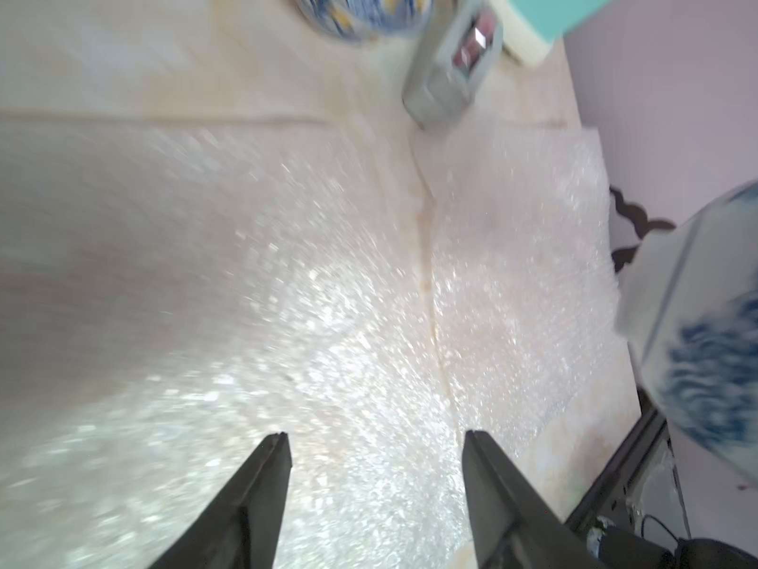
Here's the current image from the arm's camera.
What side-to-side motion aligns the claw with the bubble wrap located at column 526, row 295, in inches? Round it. 7 inches right, more or less.
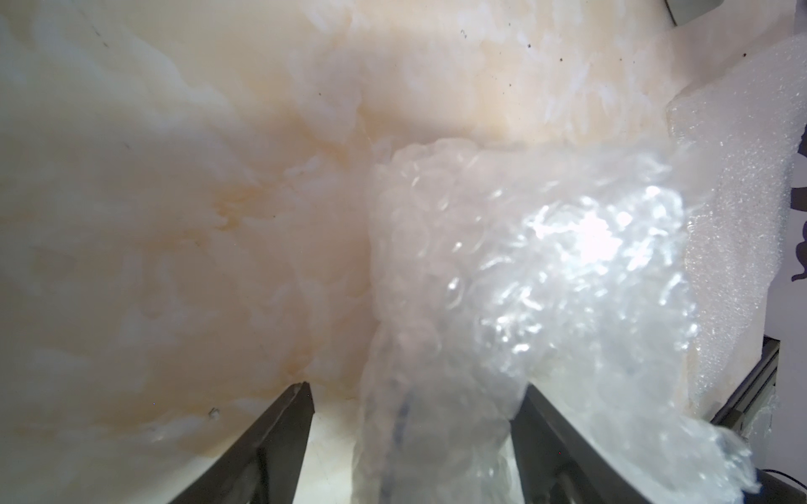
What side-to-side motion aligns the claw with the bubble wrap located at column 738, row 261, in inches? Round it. 15 inches right, more or less.
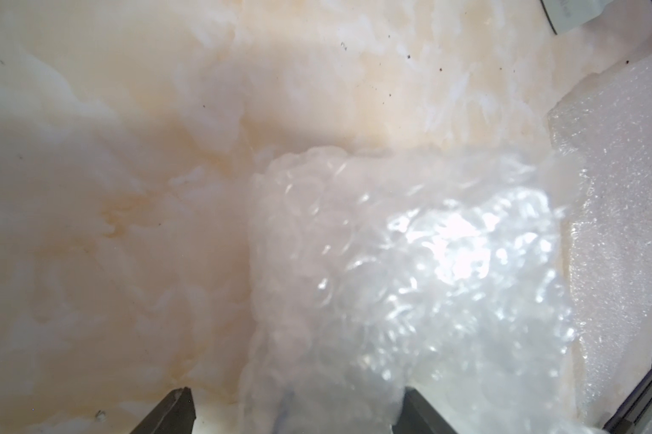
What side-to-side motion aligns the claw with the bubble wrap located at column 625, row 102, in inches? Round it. 14 inches right, more or less.
